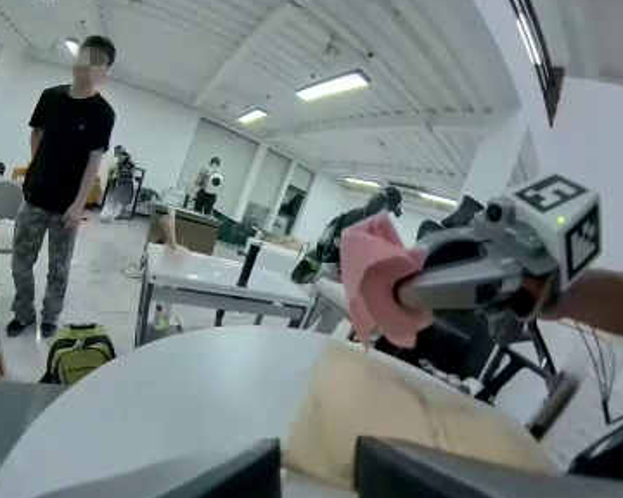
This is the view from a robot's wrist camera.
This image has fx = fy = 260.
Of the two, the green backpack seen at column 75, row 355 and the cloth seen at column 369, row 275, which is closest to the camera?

cloth

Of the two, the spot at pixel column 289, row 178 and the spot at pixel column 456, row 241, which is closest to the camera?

spot at pixel column 456, row 241

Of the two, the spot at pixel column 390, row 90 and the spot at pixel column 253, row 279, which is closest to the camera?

spot at pixel column 253, row 279

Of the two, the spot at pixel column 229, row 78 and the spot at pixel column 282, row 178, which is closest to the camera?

spot at pixel column 229, row 78

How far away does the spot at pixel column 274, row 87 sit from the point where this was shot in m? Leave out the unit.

3.92

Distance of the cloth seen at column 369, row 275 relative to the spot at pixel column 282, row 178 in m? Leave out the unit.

5.56

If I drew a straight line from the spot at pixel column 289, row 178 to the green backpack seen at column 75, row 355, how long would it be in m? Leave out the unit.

4.96

